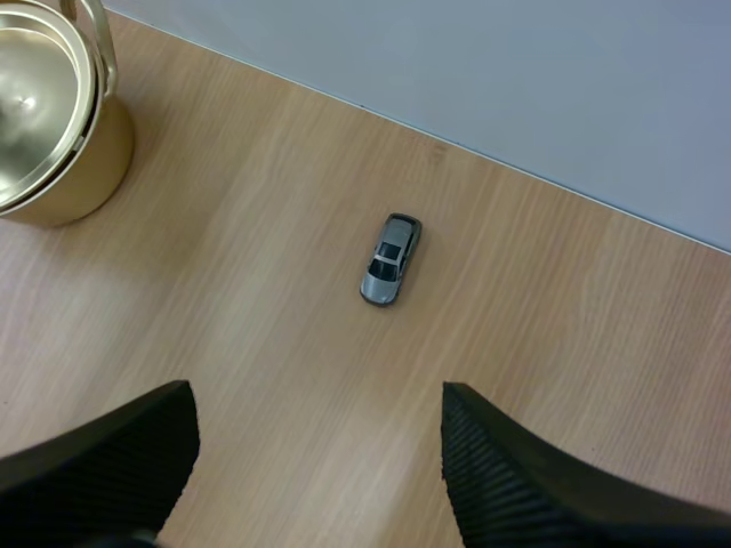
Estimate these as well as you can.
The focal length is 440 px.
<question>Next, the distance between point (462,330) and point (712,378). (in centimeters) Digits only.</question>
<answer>15.9</answer>
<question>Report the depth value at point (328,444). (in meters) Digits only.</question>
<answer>0.300</answer>
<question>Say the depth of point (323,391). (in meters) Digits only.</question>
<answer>0.308</answer>
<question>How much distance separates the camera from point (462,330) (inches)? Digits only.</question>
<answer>12.0</answer>
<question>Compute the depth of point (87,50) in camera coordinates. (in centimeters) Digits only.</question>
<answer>30.2</answer>
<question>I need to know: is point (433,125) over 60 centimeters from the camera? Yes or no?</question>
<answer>no</answer>
